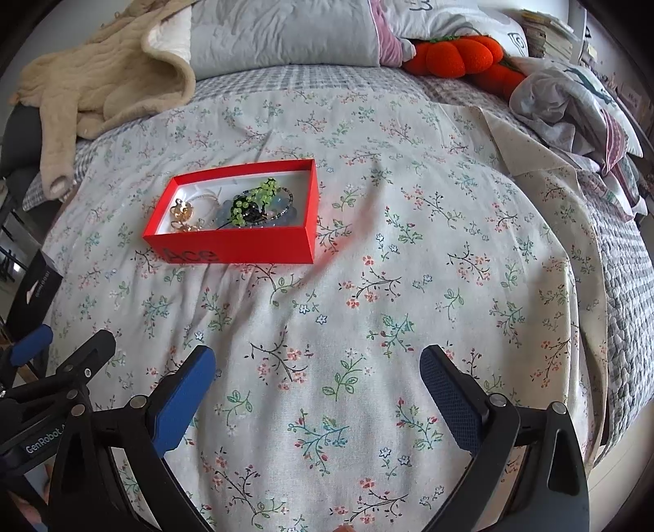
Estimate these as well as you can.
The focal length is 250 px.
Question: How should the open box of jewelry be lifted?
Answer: Keep it level and hold it by its sides so nothing spills out.

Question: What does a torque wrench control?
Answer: How tightly a fastener is turned.

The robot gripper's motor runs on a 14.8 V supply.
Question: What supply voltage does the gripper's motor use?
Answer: The gripper's motor uses a 14.8 V supply.

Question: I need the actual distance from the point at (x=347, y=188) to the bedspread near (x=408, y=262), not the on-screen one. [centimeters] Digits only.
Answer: 12.3

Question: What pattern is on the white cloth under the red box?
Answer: Floral

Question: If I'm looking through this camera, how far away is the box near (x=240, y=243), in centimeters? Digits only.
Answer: 22.4

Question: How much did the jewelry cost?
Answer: Can't tell from the photo.

